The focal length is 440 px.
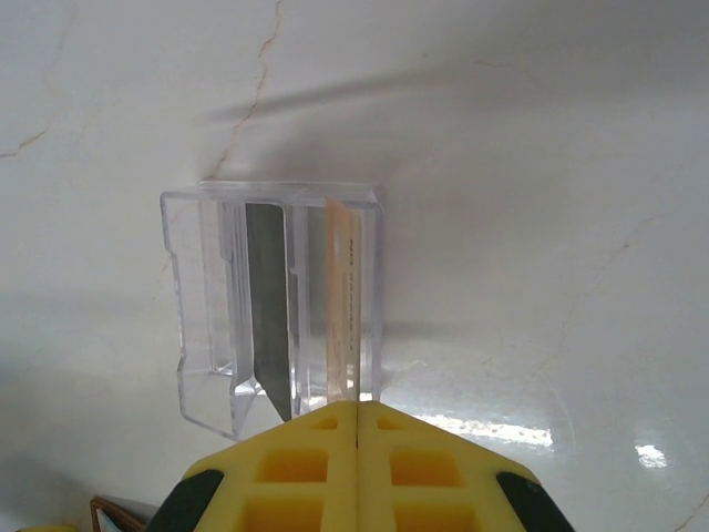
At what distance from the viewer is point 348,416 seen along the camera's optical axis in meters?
0.082

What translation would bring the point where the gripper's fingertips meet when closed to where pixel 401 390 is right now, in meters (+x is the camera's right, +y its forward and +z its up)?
(0.022, 0.115, -0.026)

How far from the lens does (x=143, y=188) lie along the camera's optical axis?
23.6 centimetres

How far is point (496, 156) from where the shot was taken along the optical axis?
172 mm

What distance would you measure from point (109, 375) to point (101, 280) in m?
0.064

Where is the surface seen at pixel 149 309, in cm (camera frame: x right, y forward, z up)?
(-11.9, 25.4, -2.6)

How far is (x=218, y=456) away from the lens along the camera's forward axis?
0.068 meters

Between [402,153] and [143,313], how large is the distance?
7.02 inches

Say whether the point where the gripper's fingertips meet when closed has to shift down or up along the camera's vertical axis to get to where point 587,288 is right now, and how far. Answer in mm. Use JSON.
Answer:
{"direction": "up", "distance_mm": 25}

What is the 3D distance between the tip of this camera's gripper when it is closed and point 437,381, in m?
0.116

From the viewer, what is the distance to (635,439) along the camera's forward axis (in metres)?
0.176

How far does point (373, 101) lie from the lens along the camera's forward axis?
0.184m

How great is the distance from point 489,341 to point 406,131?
97 millimetres

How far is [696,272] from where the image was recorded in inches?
6.19

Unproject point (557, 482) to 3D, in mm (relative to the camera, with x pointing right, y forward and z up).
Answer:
(91, 191, -96)

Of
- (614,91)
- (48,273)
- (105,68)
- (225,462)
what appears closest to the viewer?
(225,462)

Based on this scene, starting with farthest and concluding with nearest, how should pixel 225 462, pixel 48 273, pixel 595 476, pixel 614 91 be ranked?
pixel 48 273
pixel 595 476
pixel 614 91
pixel 225 462

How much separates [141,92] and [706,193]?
25.3 cm

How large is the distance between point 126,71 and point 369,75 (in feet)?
0.436

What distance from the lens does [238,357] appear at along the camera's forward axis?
0.228 metres

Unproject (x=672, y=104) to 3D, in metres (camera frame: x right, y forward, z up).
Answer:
(0.111, 0.149, 0.056)

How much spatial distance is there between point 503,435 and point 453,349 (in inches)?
1.77

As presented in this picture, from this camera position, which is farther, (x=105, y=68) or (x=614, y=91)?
(x=105, y=68)

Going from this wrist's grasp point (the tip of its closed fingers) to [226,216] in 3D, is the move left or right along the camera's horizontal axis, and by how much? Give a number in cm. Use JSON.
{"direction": "left", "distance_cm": 6.2}

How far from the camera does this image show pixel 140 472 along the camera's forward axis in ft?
0.948

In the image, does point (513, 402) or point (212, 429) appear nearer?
point (513, 402)

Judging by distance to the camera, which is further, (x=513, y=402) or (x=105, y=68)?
(x=105, y=68)
